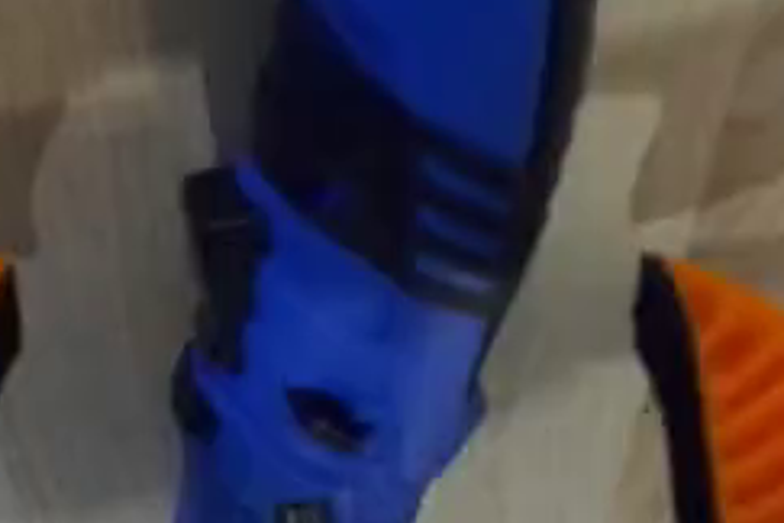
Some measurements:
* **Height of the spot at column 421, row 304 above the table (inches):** 1.6
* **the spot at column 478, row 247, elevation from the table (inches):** 1.5
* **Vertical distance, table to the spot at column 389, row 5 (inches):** 1.4
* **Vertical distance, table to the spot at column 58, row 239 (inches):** 0.0
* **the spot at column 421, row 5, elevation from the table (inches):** 1.4
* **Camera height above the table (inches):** 5.9
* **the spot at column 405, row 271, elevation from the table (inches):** 1.6
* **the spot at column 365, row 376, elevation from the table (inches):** 1.6
